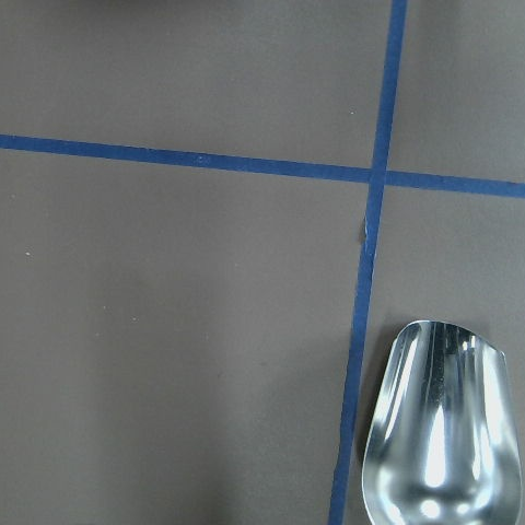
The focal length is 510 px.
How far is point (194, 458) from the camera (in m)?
0.360
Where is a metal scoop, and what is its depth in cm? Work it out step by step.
Position in the image: (441, 465)
Opposite edges: (372, 422), (513, 422)
Apparent size = 513 - 372 = 141 px
Actual size ≈ 8.9 cm
Distance = focal length · actual size / apparent size = 510 · 8.9 / 141 = 32.2 cm
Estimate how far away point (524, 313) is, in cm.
33.8
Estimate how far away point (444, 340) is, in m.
0.331
